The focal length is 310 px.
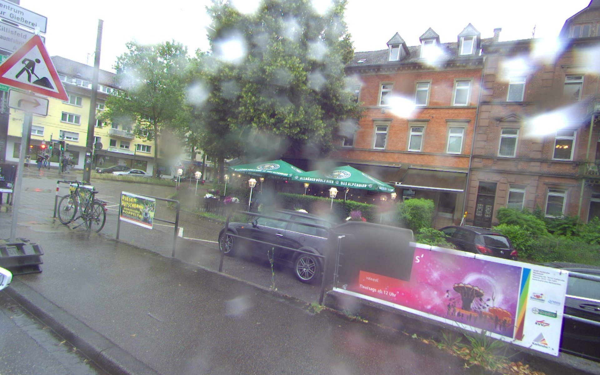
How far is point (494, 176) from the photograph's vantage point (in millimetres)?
21347

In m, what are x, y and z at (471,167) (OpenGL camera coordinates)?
(12.17, 1.92, -22.01)

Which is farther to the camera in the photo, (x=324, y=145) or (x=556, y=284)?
(x=324, y=145)

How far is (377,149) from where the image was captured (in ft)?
84.3

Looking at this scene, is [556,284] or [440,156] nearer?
[556,284]

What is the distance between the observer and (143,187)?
29724 mm

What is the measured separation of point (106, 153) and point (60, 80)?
56.0 meters

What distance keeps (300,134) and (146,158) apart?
46066 mm

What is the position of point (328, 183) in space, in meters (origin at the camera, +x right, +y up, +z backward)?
(1.19, 0.54, -13.71)

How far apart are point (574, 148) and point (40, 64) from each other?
2593 centimetres

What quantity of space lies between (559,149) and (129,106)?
39793 mm

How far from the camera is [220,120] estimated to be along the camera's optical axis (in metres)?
20.6

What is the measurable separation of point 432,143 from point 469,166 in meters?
3.04

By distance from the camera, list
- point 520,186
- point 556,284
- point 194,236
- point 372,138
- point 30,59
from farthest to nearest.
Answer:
1. point 372,138
2. point 520,186
3. point 194,236
4. point 30,59
5. point 556,284

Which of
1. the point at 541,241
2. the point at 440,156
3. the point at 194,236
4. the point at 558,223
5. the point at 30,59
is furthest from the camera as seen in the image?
the point at 440,156

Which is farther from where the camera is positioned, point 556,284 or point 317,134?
point 317,134

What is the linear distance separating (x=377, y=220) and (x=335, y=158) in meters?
10.3

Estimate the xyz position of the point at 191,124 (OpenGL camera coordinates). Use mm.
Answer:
(-8894, 5516, -24875)

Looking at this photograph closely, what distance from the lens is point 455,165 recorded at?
22.7 metres

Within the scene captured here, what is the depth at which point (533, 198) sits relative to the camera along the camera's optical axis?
20260 mm

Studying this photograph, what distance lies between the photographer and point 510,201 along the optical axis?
21.7 meters

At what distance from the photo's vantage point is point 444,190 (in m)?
20.1

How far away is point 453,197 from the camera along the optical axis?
23432 millimetres
